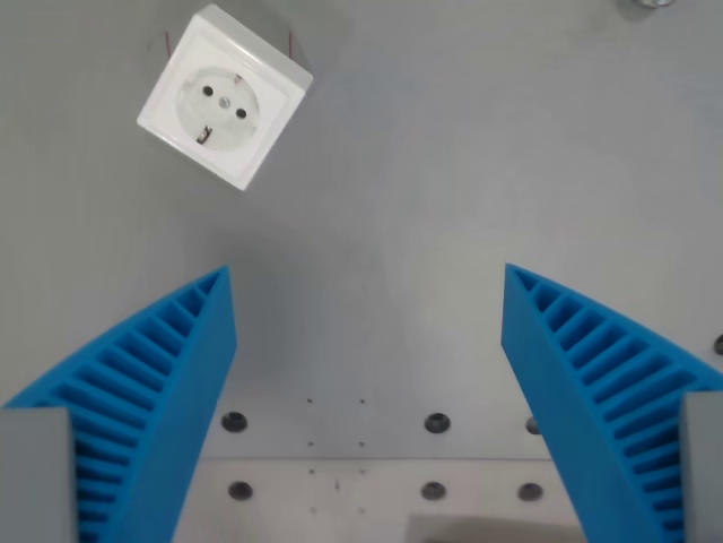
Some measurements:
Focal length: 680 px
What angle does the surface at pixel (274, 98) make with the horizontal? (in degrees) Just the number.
6
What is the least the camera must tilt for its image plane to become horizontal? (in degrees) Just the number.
26
